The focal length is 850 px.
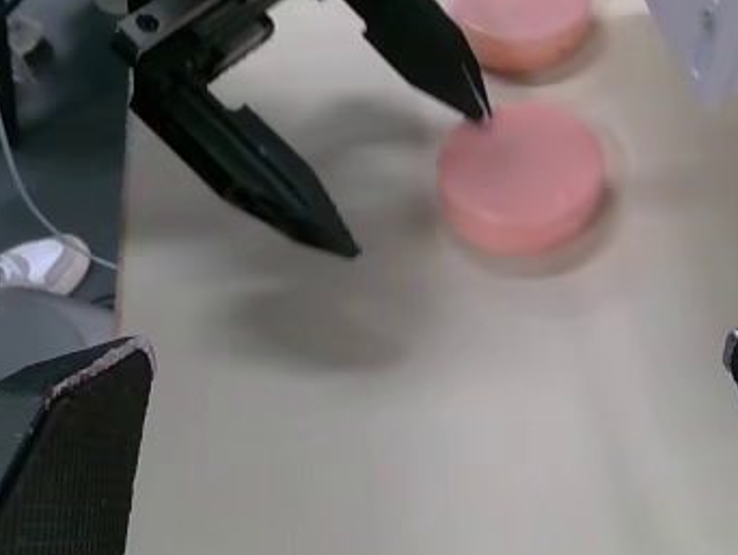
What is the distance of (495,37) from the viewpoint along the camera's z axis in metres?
0.311

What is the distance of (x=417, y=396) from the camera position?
0.809 feet

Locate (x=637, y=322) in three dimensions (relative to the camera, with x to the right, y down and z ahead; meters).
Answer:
(0.080, 0.013, 0.251)

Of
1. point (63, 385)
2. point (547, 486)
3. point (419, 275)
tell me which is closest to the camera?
point (63, 385)

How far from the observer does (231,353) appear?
0.860ft

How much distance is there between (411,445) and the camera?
0.238m

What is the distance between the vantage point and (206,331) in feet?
0.878

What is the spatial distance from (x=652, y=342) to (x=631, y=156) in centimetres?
7.2

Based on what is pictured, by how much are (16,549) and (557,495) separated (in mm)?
181

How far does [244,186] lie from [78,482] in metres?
0.169

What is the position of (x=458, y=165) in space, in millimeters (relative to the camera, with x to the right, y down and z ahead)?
(30, -37, 281)

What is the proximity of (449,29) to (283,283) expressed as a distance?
0.325ft

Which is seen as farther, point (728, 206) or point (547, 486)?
point (728, 206)

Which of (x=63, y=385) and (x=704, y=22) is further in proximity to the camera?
(x=704, y=22)

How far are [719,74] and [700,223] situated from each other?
8.4 centimetres

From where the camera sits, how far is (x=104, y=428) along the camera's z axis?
85mm

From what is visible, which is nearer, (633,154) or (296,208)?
(296,208)

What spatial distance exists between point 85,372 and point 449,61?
218 mm

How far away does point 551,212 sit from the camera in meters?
0.265

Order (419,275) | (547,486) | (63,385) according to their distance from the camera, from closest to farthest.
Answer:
(63,385), (547,486), (419,275)

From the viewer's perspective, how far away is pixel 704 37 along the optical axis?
191 millimetres

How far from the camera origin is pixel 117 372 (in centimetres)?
9.1

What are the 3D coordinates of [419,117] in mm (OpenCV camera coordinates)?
(19, -58, 308)
